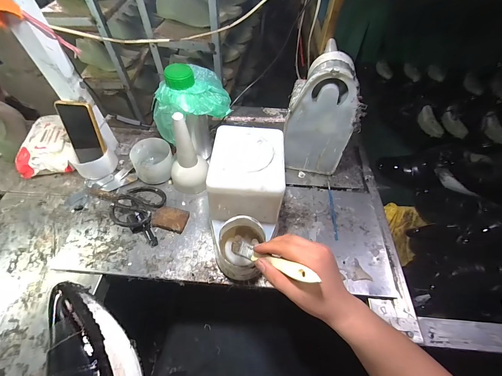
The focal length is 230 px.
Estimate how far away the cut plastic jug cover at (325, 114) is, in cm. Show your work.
Opposite edges: (332, 38), (299, 170)
True size parallel to the image plane ~ 30.4 cm
Apparent size = sqrt((332 - 299)**2 + (170 - 38)**2) = 136 px
Depth = focal length * true size / apparent size = 230 * 30.4 / 136 = 51.4 cm
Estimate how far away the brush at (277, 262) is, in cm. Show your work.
Opposite edges: (230, 241), (321, 280)
True size parallel to the image plane ~ 13.5 cm
Apparent size = sqrt((321 - 230)**2 + (280 - 241)**2) = 99 px
Depth = focal length * true size / apparent size = 230 * 13.5 / 99 = 31.4 cm
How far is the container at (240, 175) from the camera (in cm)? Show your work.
Opposite edges: (261, 127), (261, 223)
True size parallel to the image plane ~ 18.1 cm
Apparent size = 223 - 127 = 96 px
Depth = focal length * true size / apparent size = 230 * 18.1 / 96 = 43.4 cm
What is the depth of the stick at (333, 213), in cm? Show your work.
Opposite edges: (327, 178), (337, 240)
True size parallel to the image plane ~ 14.3 cm
Apparent size = sqrt((337 - 327)**2 + (240 - 178)**2) = 63 px
Depth = focal length * true size / apparent size = 230 * 14.3 / 63 = 52.2 cm
